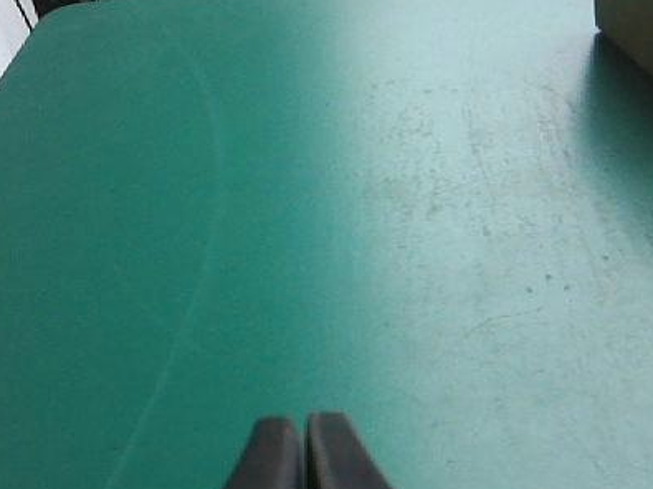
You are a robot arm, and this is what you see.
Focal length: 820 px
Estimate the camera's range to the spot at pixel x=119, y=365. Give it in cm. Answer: I'd estimate 38.3 cm.
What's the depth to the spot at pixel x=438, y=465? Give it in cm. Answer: Roughly 32.2 cm from the viewpoint.
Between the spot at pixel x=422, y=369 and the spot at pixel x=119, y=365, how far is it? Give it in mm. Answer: I'd say 142 mm.
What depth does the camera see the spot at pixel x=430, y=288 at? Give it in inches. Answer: It's roughly 15.8 in from the lens.
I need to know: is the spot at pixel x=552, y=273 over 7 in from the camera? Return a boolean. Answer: true
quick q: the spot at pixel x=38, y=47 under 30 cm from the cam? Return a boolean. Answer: false
